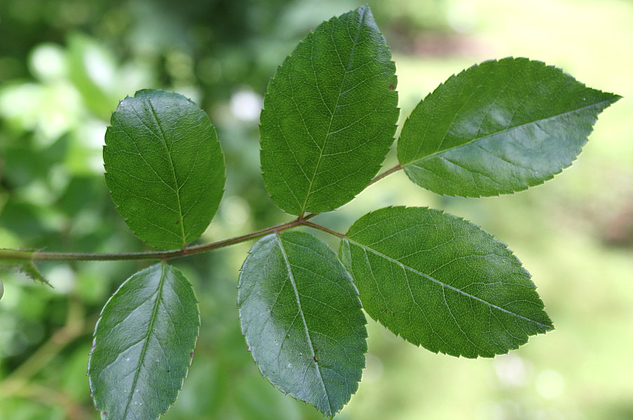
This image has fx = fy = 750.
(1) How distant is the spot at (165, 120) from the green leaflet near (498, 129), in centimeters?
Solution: 6.4
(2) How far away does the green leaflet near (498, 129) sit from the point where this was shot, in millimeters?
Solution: 146
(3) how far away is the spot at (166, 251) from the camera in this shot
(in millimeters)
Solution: 152
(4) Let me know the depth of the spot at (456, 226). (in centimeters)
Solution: 14.1
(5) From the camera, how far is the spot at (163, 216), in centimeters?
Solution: 14.8
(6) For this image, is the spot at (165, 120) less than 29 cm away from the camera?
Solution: Yes.
